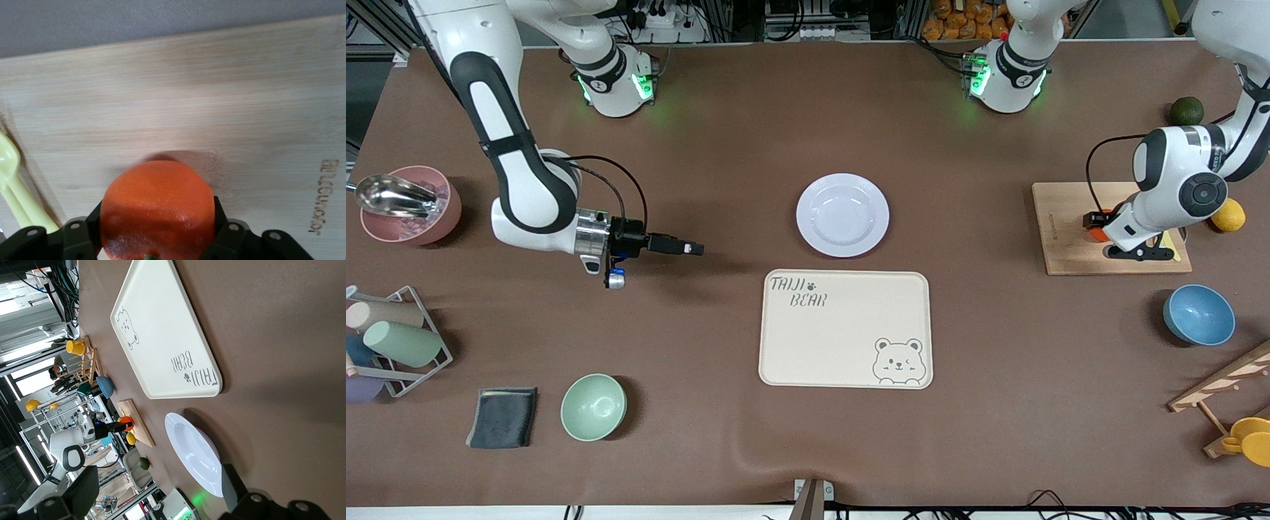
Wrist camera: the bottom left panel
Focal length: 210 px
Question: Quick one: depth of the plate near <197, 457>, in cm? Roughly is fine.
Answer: 53 cm

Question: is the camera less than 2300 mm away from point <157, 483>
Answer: yes

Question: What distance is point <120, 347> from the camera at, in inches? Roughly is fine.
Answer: 28 in

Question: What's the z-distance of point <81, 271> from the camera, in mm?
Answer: 683 mm

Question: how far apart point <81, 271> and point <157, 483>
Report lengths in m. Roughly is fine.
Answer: 1.29 m

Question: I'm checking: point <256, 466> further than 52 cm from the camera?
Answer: no

